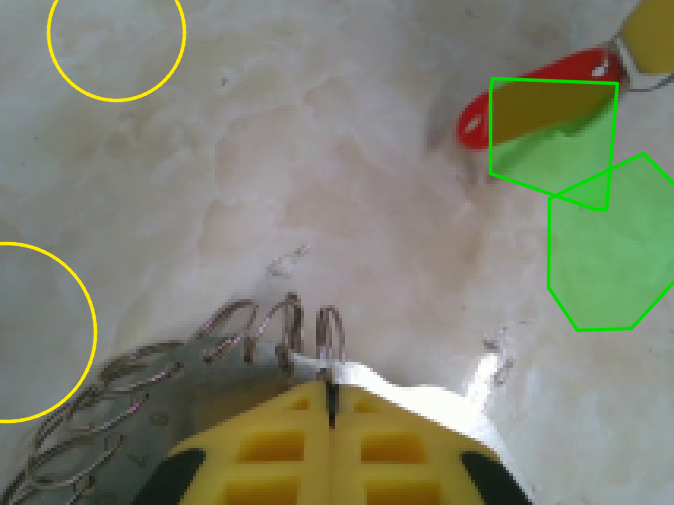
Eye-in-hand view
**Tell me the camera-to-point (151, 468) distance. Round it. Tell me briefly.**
Around 10 cm.

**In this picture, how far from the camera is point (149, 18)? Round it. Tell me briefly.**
15 cm.

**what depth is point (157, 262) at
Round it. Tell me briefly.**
The camera is 12 cm from point (157, 262).

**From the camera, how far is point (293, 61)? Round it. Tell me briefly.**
Depth: 16 cm.

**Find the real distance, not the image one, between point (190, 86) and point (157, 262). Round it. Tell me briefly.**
Looks like 7 cm.

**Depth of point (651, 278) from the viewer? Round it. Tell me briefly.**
The camera is 16 cm from point (651, 278).

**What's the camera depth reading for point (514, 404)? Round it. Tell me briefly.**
It's about 13 cm away.

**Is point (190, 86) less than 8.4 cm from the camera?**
nope

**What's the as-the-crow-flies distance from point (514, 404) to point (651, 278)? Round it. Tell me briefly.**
It comes to 8 cm.

